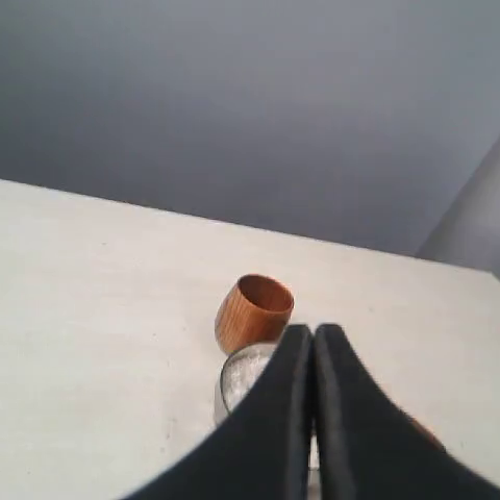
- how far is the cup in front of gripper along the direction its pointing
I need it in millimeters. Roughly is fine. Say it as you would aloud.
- three hundred sixty millimetres
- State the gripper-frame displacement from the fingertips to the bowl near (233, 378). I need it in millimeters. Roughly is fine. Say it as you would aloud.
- left by sixty-seven millimetres, down by two hundred seventeen millimetres, forward by two hundred eighty-three millimetres
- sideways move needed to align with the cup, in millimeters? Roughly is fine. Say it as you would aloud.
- left by fifty-six millimetres
